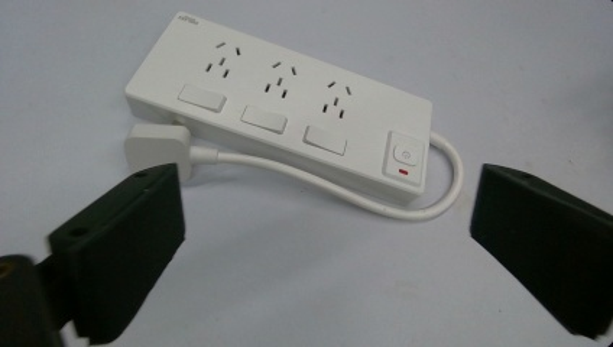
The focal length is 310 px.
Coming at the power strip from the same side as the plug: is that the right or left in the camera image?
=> left
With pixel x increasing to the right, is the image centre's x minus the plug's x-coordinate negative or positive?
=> positive
